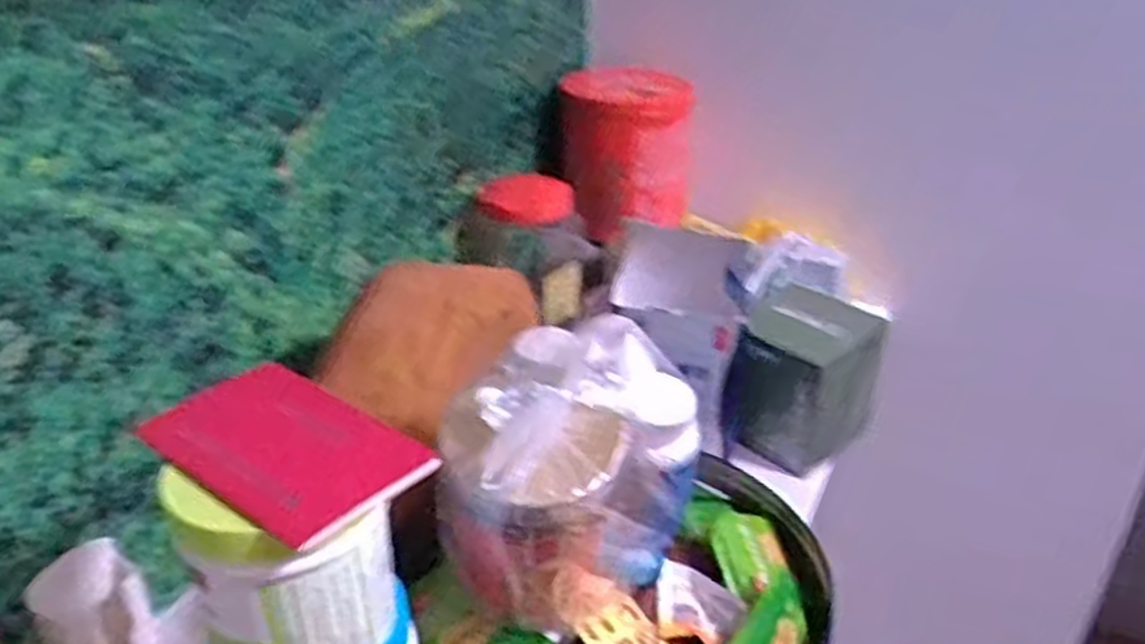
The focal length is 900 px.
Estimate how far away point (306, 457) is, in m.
0.415
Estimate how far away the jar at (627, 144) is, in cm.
103.7
